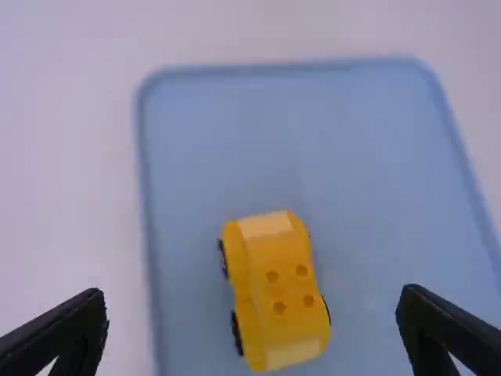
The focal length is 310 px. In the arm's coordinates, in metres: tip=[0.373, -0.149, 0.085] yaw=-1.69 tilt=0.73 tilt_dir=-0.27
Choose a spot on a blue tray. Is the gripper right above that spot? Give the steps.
Blue tray: at (218, 157)
Spot straight below the gripper: (231, 289)
Gap right in the image: about -0.011 m
Gap up in the image: about 0.097 m
Image right, in the arm's axes = (cos(yaw), sin(yaw)) = (cos(-1.69), sin(-1.69)) = (-0.119, -0.993)
Image up, in the arm's axes = (-sin(yaw), cos(yaw)) = (0.993, -0.119)
Move = gap right * image right + gap up * image up = -0.011 * (-0.119, -0.993) + 0.097 * (0.993, -0.119) = (0.098, -0.001) m
Target = tip + move = (0.373, -0.149) + (0.098, -0.001) = (0.471, -0.150) m
Length of the move = sqrt(0.098^2 + (-0.001)^2) = 0.098 m
Lined up (within 0.02 m)? 0.098 >= 0.02, so no
